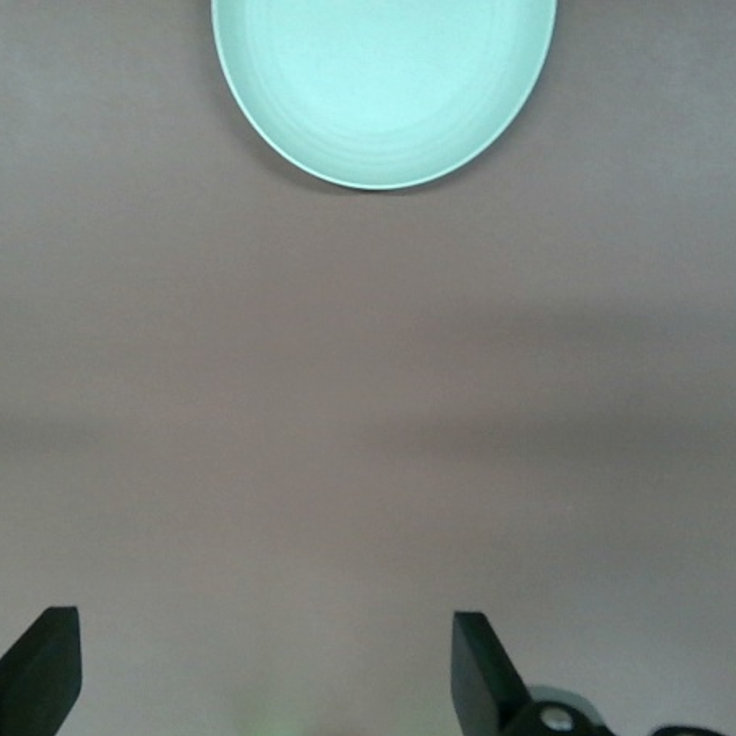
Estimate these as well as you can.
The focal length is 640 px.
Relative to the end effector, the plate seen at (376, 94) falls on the right.
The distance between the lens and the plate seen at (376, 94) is 17.7 inches.
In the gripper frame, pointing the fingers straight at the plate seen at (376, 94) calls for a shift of 2.3 inches to the right and 9.5 inches up.
